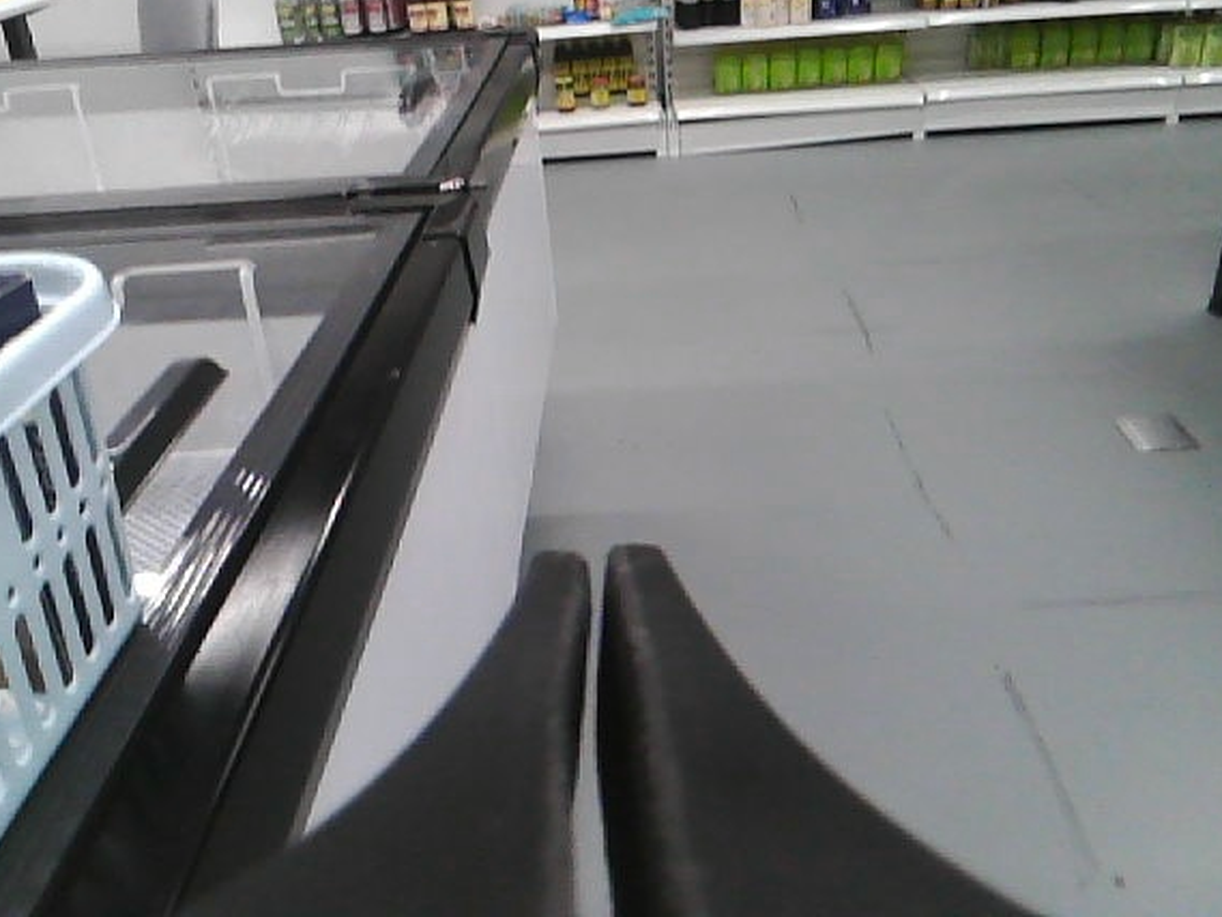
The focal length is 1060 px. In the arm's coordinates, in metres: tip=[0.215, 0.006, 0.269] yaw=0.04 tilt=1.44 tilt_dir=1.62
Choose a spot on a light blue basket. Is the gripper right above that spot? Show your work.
Light blue basket: at (16, 529)
Going straight down, the gripper lands: below the image
Gap right in the image ≈ -0.191 m
Gap up in the image ≈ 0.185 m
Image right, in the arm's axes = (cos(yaw), sin(yaw)) = (cos(0.04), sin(0.04)) = (0.999, 0.040)
Image up, in the arm's axes = (-sin(yaw), cos(yaw)) = (-0.040, 0.999)
Move = gap right * image right + gap up * image up = -0.191 * (0.999, 0.040) + 0.185 * (-0.040, 0.999) = (-0.198, 0.177) m
Target = tip + move = (0.215, 0.006) + (-0.198, 0.177) = (0.017, 0.183) m
Length of the move = sqrt((-0.198)^2 + 0.177^2) = 0.266 m
Lined up (within 0.02 m)? 0.266 >= 0.02, so no
